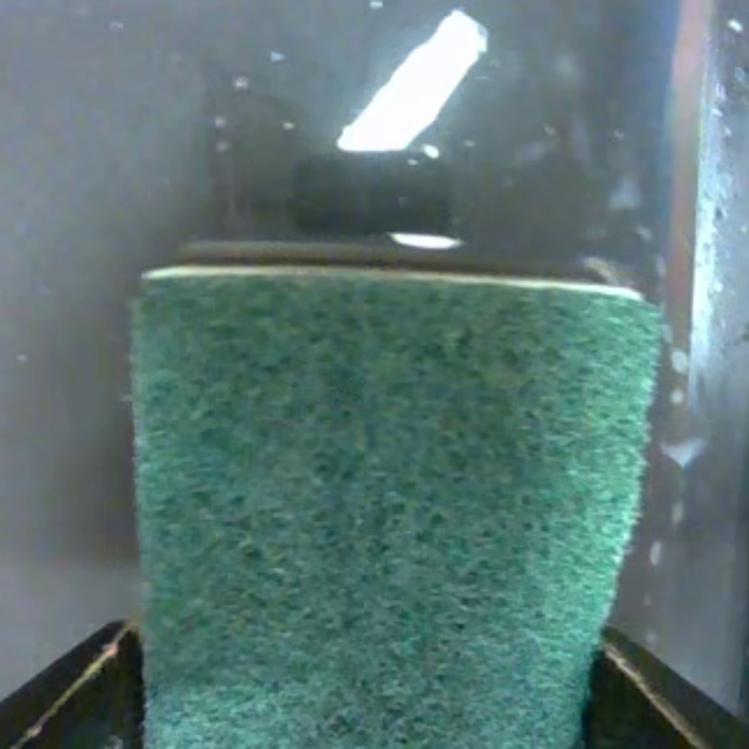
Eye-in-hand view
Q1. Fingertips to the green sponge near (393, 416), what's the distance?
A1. 3.6 centimeters, roughly.

